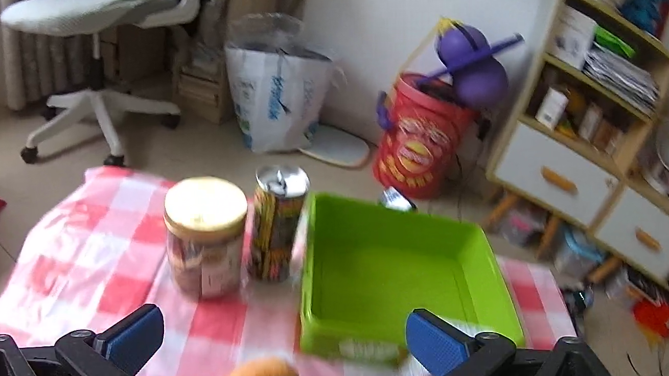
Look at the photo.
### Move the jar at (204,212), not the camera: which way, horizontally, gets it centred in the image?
Right.

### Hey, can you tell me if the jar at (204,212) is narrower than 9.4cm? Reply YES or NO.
YES.

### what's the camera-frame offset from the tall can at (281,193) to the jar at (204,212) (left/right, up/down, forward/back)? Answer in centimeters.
Left by 7.3cm, down by 1.8cm, back by 0.7cm.

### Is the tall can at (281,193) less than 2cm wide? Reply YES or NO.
NO.

